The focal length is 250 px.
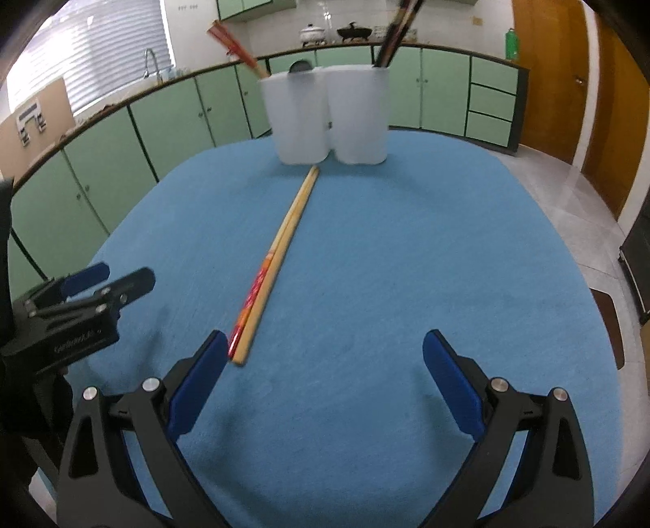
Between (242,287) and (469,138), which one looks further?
(469,138)

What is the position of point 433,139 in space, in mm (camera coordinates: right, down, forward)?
(167, -198, 328)

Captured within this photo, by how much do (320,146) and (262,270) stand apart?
181 millimetres

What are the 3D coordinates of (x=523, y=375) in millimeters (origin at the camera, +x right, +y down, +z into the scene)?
(115, 64, 101)

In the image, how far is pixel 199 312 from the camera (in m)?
0.158

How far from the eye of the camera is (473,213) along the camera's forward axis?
0.654ft

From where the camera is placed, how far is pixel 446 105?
1354 mm

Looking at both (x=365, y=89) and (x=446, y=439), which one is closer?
(x=446, y=439)

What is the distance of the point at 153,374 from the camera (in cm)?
12.6

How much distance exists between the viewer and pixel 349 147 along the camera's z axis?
26.4cm

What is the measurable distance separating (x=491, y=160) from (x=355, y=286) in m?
0.300

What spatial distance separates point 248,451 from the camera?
9.6 centimetres

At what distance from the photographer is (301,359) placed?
0.130 meters

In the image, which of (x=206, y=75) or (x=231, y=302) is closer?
(x=231, y=302)

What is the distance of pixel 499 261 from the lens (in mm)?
159

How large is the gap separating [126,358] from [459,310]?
23.8 centimetres

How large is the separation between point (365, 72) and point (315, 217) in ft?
0.511

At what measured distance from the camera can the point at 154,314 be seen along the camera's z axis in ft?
0.522

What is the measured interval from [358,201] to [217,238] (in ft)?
0.438

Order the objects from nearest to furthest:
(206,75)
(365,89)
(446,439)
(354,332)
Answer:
(446,439) → (354,332) → (365,89) → (206,75)

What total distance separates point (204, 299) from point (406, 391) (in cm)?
14.6

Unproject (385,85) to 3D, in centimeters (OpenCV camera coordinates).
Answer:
(6.0, -18.3, 20.0)

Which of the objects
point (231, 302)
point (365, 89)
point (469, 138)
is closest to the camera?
point (231, 302)
